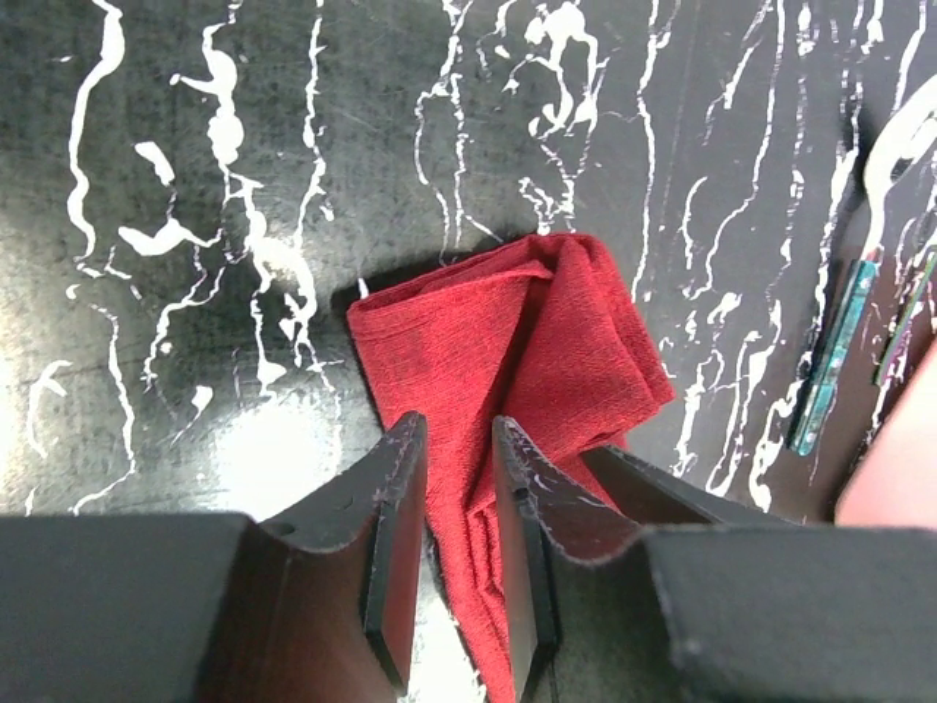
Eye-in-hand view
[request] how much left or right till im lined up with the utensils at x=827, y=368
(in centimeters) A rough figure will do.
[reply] Close to 20 cm right.
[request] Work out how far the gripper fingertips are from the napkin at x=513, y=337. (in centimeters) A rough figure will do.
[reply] Something like 6 cm.
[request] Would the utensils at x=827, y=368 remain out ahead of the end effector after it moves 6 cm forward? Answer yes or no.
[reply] yes
